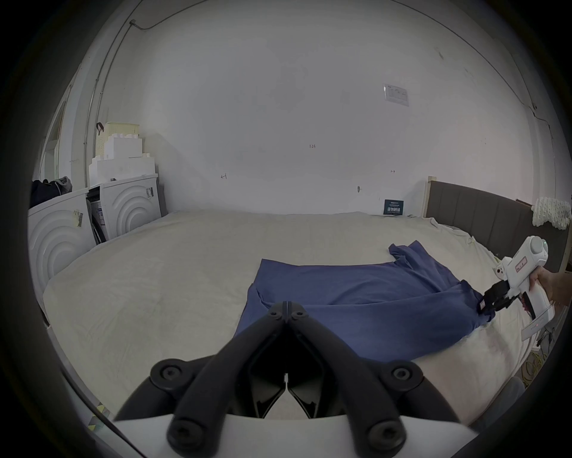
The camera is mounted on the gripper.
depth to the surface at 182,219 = 96.1 cm
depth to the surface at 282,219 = 95.9 cm
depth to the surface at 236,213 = 109.0 cm
